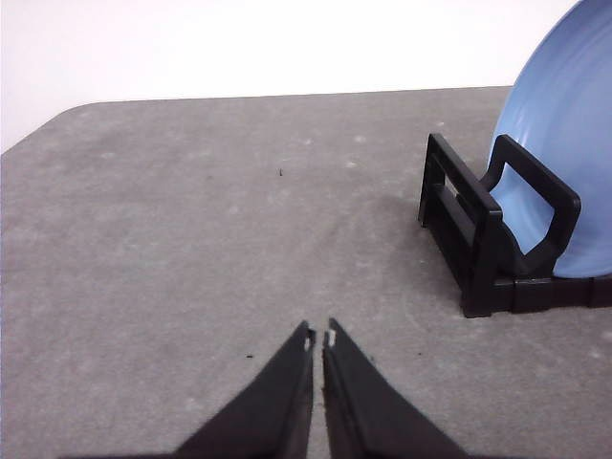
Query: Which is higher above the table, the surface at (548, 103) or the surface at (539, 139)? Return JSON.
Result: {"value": "surface at (548, 103)"}
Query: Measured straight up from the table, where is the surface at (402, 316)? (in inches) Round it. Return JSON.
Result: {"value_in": 0}
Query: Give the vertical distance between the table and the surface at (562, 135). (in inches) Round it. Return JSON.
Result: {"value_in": 3}
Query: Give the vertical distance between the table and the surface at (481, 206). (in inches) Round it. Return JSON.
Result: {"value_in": 3}
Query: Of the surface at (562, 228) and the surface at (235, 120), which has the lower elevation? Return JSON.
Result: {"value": "surface at (235, 120)"}
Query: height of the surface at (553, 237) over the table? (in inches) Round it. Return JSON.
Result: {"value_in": 2}
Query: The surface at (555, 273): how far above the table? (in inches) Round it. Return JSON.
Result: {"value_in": 1}
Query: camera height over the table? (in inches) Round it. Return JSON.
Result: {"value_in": 8}
